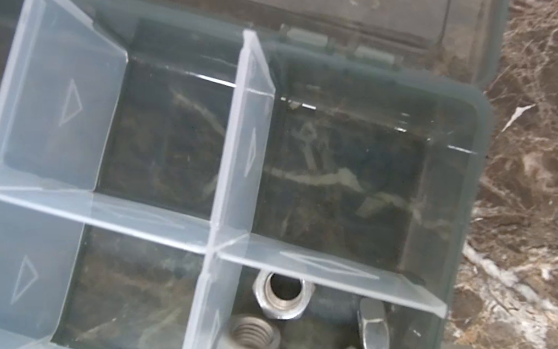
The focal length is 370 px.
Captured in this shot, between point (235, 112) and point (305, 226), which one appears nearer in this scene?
point (235, 112)

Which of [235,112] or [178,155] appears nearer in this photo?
[235,112]

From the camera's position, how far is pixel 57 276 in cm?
16.5

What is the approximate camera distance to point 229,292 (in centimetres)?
14.8

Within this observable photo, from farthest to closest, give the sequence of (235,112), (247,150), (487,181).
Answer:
1. (487,181)
2. (247,150)
3. (235,112)

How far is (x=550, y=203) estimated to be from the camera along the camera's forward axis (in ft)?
0.501

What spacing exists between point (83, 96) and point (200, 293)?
9.2 cm

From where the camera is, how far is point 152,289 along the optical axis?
0.563 feet

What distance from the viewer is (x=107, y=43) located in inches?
6.41

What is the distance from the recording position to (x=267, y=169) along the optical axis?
0.556 ft

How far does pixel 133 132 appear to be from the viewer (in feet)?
0.584

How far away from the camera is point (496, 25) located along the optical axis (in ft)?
0.534

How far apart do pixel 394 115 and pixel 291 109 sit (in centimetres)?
4.6

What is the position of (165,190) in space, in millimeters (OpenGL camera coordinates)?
(-50, -7, -175)

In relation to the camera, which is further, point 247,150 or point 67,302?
point 67,302

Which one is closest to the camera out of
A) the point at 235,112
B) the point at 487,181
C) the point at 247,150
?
the point at 235,112

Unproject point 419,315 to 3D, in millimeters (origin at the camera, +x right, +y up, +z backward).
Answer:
(50, -47, -124)

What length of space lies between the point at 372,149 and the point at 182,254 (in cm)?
9.6

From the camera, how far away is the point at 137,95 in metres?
0.179

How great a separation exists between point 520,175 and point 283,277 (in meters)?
0.115

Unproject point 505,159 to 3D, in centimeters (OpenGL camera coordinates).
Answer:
(10.3, 0.6, -15.7)

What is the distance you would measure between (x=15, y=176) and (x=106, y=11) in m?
0.060
